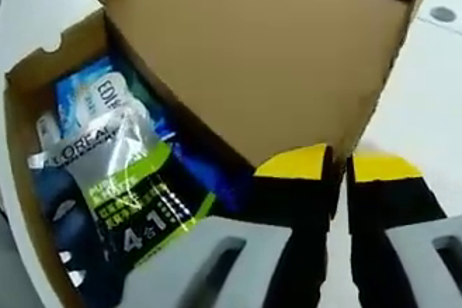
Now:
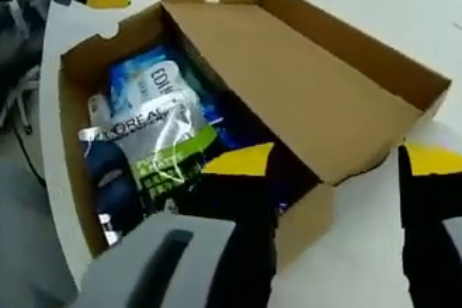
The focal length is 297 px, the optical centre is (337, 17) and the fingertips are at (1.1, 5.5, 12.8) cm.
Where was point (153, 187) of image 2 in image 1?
[110, 217]
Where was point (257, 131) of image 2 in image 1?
[211, 144]
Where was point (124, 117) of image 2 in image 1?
[72, 138]
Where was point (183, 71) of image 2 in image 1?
[129, 82]
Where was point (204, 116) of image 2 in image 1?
[155, 131]
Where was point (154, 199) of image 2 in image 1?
[112, 230]
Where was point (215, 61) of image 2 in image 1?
[160, 69]
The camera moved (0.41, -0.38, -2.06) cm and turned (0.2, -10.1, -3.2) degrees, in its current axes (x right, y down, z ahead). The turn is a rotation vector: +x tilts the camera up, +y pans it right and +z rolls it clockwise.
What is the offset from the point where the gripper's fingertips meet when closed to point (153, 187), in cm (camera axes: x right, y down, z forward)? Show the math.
Same point in image 1: (110, 217)
Lens distortion: too large to triangulate
Depth by eye ≈ 14.8 cm
Right of the camera ≈ -12.5 cm
Down from the camera ≈ 11.6 cm
Offset = (right, down, depth) - fingertips = (-12.5, 11.6, 14.8) - (1.1, 5.5, 12.8) = (-13.6, 6.1, 2.0) cm
Between the fingers? no
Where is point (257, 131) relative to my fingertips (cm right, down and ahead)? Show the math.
Same point in image 1: (211, 144)
Lens distortion: too large to triangulate
Depth by eye ≈ 19.3 cm
Right of the camera ≈ -5.6 cm
Down from the camera ≈ 8.0 cm
Offset = (right, down, depth) - fingertips = (-5.6, 8.0, 19.3) - (1.1, 5.5, 12.8) = (-6.7, 2.5, 6.5) cm
Between the fingers? no
